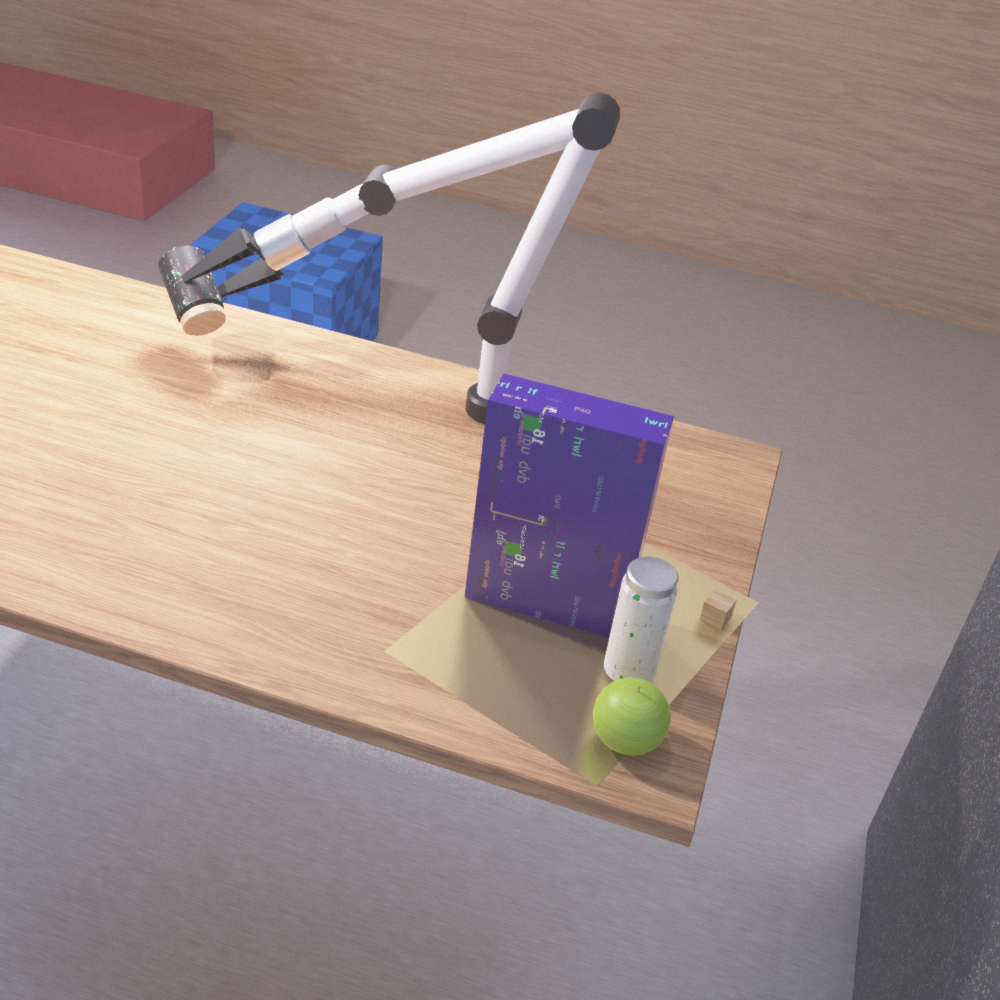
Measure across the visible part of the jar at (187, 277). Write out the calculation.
True size ~ 12.8 cm
Endpoints: (176, 247), (208, 333)
Apparent size = sqrt((208 - 176)**2 + (333 - 247)**2) = 92 px
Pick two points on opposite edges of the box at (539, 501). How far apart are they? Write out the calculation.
True size ~ 19.3 cm
Endpoints: (477, 486), (647, 528)
Apparent size = sqrt((647 - 477)**2 + (528 - 486)**2) = 175 px
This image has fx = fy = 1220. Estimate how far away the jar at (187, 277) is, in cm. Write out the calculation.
Depth = focal length * true size / apparent size = 1220 * 12.8 / 92 = 169.7 cm
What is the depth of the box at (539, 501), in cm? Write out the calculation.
Depth = focal length * true size / apparent size = 1220 * 19.3 / 175 = 134.5 cm
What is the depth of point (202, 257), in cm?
175.5
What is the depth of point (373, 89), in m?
3.982
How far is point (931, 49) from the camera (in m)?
3.357
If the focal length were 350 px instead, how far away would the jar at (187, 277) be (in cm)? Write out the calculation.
Depth = focal length * true size / apparent size = 350 * 12.8 / 92 = 48.7 cm
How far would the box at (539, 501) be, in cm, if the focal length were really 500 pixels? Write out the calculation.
Depth = focal length * true size / apparent size = 500 * 19.3 / 175 = 55.1 cm
